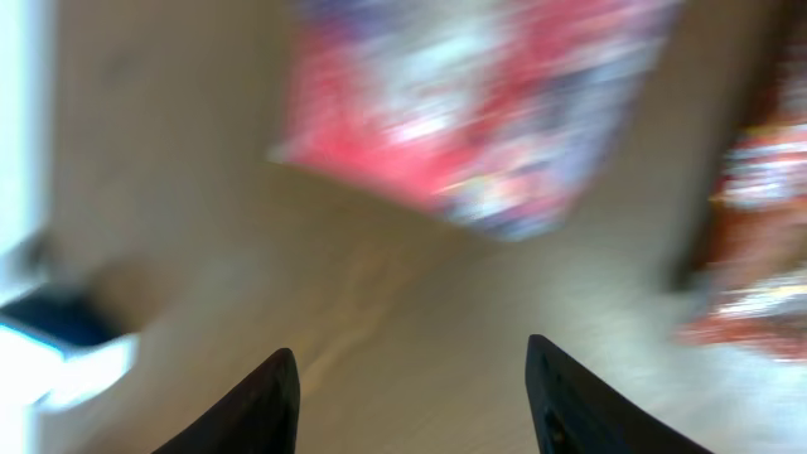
In order to align with the red wrapper @ <763, 240>, should the arm translate left or right? right
The red wrapper @ <763, 240> — how far ahead of the fingertips along the approach axis? 74 mm
